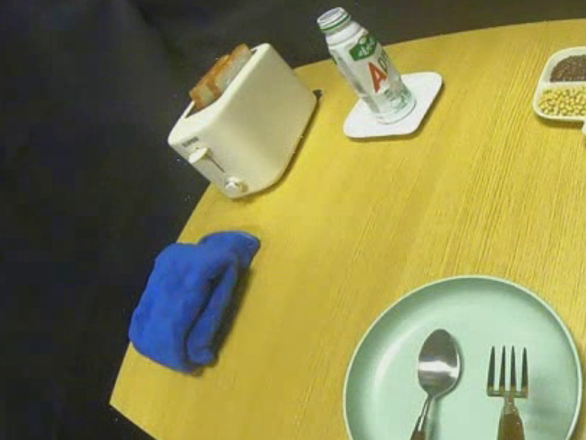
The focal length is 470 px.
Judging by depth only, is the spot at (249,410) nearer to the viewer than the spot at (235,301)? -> yes
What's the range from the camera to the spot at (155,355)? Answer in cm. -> approximately 56.1cm
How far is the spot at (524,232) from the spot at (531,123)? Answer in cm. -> approximately 17.0cm
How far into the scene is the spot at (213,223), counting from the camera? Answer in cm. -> approximately 75.5cm
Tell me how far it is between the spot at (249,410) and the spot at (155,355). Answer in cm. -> approximately 15.9cm
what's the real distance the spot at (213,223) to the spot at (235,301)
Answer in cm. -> approximately 20.1cm
